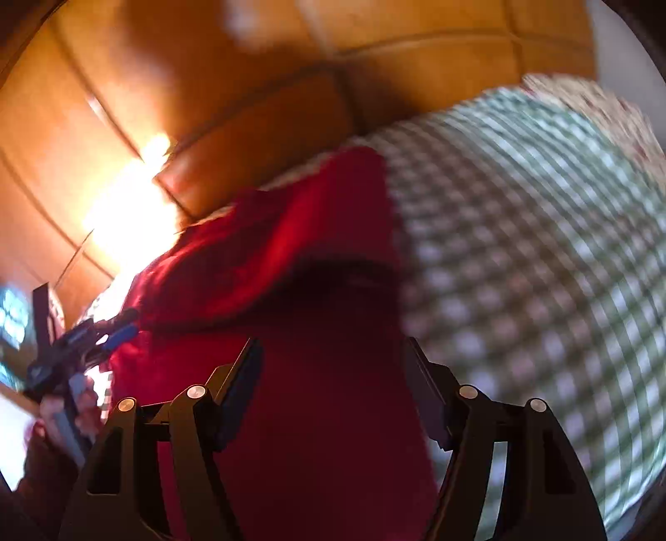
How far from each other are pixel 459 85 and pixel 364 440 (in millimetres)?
550

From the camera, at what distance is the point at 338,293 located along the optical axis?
0.206 m

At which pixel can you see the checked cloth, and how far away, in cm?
[521,249], 17.3 cm

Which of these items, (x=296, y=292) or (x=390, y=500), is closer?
(x=390, y=500)

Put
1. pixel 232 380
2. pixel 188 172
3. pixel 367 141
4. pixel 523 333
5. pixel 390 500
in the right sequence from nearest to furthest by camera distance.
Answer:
pixel 232 380
pixel 390 500
pixel 523 333
pixel 367 141
pixel 188 172

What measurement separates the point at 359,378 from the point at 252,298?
4.71 inches

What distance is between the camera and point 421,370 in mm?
88

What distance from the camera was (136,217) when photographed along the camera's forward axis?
0.455 meters

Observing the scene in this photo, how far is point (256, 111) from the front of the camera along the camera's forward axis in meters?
0.348

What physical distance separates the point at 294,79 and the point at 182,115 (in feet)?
0.659

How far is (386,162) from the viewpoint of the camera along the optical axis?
291 mm

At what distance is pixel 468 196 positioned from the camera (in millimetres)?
225

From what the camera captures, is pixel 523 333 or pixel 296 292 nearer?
pixel 523 333

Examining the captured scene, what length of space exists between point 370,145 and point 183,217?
413 millimetres

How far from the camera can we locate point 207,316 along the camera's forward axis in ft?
0.793

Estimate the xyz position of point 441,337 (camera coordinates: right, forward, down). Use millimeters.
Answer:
(73, 161, 38)

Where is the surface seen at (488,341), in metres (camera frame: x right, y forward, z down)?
(0.103, 0.147, 0.039)

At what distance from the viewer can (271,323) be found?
21.2 cm
